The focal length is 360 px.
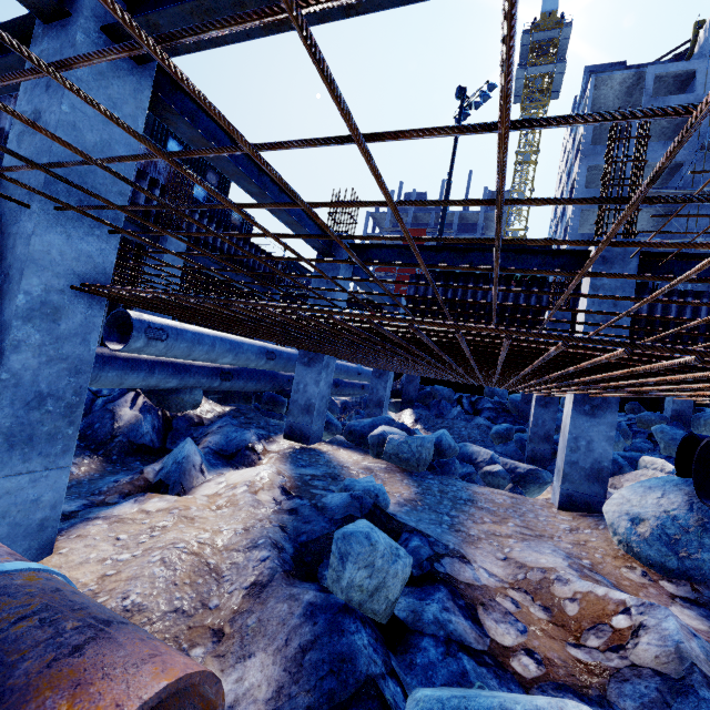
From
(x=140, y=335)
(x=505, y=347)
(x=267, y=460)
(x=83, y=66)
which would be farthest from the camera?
(x=267, y=460)

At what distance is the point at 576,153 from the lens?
3528 centimetres

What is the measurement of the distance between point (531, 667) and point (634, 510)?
96.2 inches

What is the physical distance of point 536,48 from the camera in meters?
47.5

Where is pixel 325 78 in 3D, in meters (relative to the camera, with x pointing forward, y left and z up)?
(0.96, 0.08, 0.75)

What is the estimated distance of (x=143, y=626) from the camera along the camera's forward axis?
2.27 meters

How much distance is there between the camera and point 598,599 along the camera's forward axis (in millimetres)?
2816

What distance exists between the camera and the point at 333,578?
2.30 meters

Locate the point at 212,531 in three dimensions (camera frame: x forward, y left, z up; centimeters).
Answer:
(333, 134, -166)

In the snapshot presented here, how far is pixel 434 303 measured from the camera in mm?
19188

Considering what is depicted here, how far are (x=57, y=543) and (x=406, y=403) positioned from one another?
14280 mm

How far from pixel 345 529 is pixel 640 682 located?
1980 millimetres

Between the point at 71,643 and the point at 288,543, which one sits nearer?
the point at 71,643

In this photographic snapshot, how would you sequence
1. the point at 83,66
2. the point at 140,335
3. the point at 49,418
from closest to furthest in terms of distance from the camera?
the point at 83,66
the point at 49,418
the point at 140,335

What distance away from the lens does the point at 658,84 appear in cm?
3195

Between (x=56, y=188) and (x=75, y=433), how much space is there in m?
1.95

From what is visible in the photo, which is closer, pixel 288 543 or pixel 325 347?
pixel 288 543

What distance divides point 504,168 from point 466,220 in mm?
67396

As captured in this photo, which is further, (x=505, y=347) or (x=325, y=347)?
(x=325, y=347)

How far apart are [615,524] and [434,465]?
334 centimetres

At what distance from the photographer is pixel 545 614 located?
9.48ft

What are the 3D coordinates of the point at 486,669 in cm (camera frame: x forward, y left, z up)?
(228, -84, -202)

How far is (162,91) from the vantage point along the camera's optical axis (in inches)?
141
